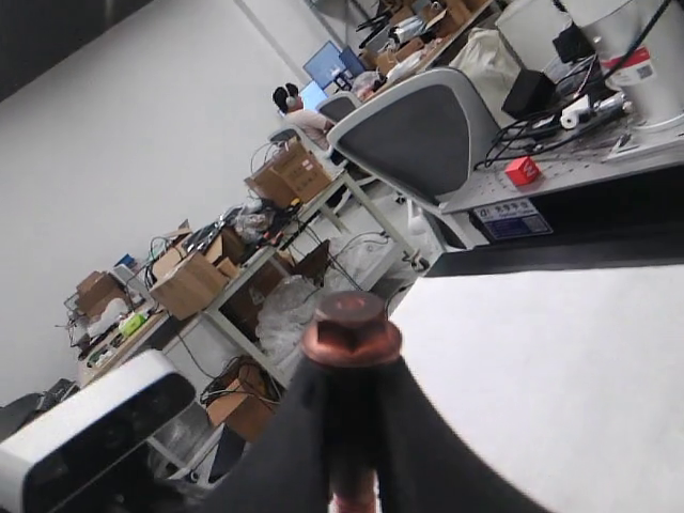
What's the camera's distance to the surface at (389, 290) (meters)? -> Roughly 2.650 meters from the viewpoint.
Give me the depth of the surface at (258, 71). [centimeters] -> 423.2 centimeters from the camera.
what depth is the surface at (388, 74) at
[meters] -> That's 3.718 meters.
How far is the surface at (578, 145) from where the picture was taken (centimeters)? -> It's about 74.2 centimeters away.
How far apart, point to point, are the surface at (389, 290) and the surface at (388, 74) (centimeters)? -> Roughly 177.3 centimeters in a straight line.
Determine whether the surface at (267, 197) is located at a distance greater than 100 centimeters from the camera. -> yes
